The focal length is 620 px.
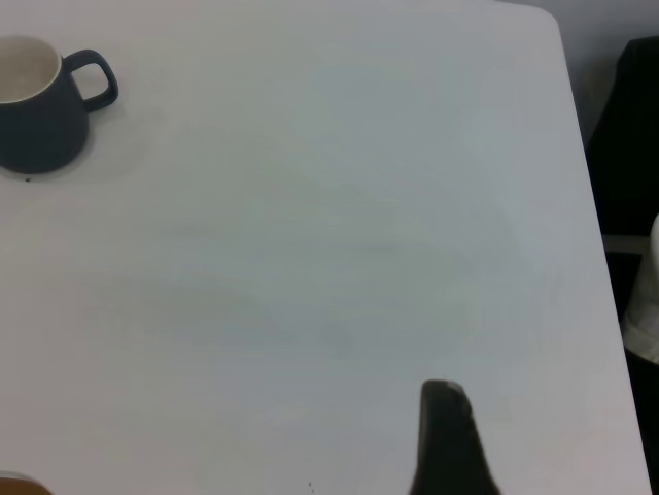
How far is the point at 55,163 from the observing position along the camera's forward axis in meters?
0.539

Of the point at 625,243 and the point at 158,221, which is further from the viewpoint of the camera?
the point at 625,243

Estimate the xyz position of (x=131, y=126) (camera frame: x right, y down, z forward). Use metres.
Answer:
(-0.176, -0.116, 0.576)

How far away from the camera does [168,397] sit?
45.5 centimetres

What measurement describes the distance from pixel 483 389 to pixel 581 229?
18.6cm

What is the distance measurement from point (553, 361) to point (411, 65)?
33.0 cm

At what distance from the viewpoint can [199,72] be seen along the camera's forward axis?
617mm

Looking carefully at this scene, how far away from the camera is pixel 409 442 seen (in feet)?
1.493

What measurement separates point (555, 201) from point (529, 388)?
0.610 ft

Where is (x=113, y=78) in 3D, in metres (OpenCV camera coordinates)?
(-0.190, -0.157, 0.570)

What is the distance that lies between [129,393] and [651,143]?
73.2 centimetres

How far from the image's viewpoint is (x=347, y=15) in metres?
0.678

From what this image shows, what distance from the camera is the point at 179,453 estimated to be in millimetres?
437

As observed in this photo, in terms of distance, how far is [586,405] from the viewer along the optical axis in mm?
481

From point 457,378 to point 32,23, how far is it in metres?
0.531

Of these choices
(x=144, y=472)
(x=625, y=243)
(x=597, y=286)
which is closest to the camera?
(x=144, y=472)

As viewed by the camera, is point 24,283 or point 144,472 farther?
point 24,283

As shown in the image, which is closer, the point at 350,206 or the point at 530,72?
the point at 350,206

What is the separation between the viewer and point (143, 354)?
469 mm

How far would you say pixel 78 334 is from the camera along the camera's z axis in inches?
18.61

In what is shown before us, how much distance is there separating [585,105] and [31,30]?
0.699 m

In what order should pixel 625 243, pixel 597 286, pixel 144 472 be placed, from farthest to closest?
pixel 625 243
pixel 597 286
pixel 144 472

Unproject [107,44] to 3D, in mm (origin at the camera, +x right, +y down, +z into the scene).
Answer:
(-213, -205, 624)
